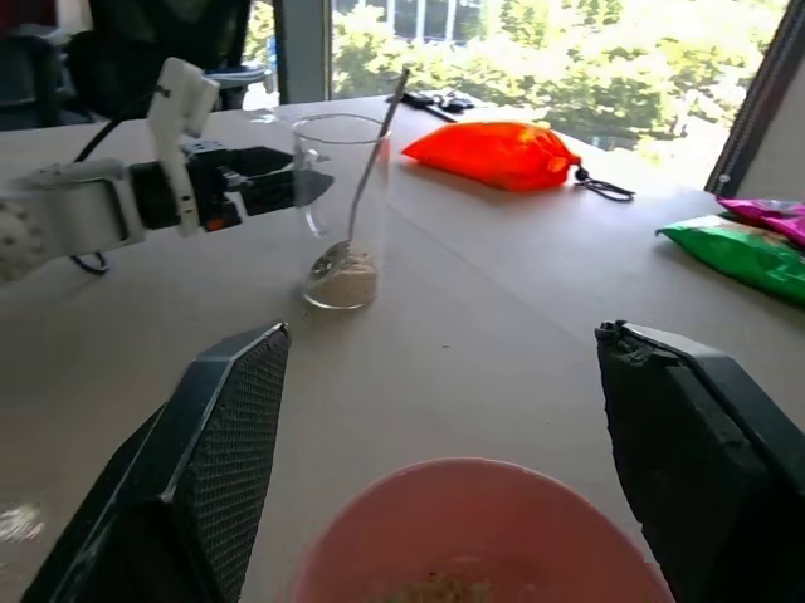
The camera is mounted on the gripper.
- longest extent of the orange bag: 20.2 cm
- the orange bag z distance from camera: 56.4 cm
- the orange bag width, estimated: 7.8 cm
